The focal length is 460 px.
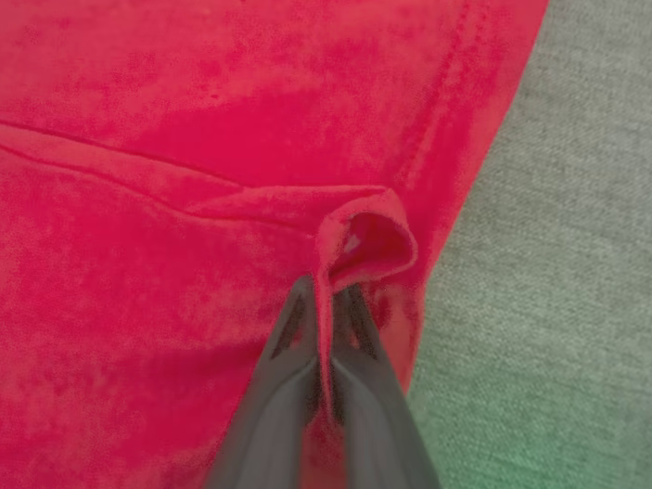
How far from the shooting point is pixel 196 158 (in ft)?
0.353

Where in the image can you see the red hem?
[367,231]

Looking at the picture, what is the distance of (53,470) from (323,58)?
4.35 inches

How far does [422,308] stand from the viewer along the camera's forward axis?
10.2 centimetres

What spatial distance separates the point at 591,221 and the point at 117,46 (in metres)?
0.125

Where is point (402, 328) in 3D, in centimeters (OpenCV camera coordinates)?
(1.6, 1.8, 10.0)

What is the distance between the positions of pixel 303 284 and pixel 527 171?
60 millimetres

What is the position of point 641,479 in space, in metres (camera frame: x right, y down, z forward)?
(0.064, 0.048, 0.096)

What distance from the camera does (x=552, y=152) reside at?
109 mm

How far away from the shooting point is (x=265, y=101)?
0.109m

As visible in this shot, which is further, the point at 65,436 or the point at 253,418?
the point at 65,436

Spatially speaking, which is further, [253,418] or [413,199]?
[413,199]

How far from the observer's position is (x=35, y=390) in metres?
0.101

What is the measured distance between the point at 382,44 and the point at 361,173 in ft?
0.110

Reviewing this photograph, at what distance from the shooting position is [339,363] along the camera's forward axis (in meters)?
0.077

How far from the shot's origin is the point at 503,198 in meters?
0.107

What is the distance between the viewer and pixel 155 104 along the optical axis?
4.34 inches
